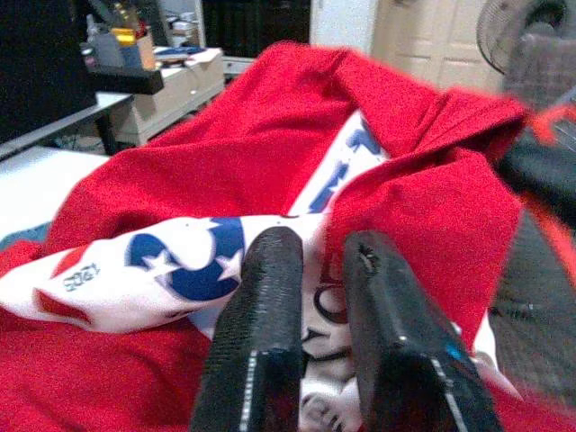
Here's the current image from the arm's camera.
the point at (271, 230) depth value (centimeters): 9
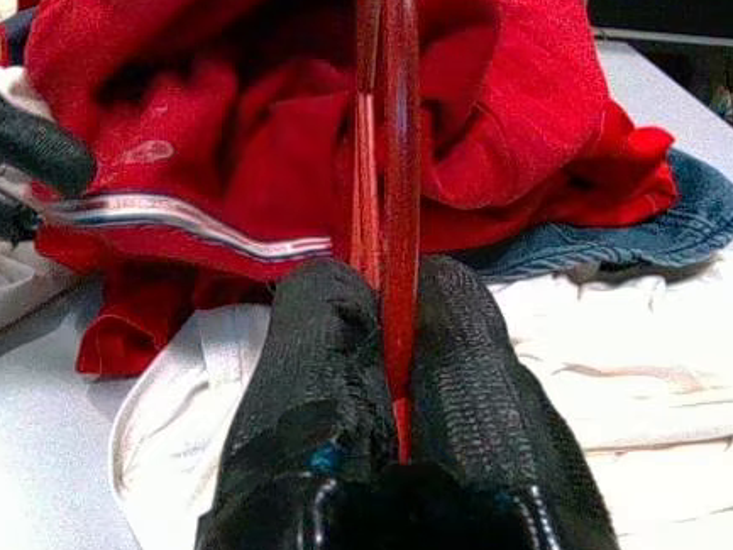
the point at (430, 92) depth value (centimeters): 23
